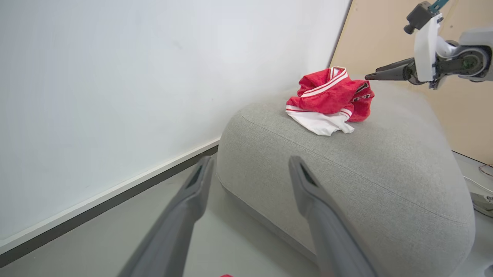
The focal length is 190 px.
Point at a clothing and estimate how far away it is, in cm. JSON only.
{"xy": [331, 102], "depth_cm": 41.6}
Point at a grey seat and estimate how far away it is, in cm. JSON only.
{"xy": [386, 169], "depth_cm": 34.6}
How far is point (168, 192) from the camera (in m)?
0.653
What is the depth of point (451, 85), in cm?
109.3
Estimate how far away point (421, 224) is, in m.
0.300
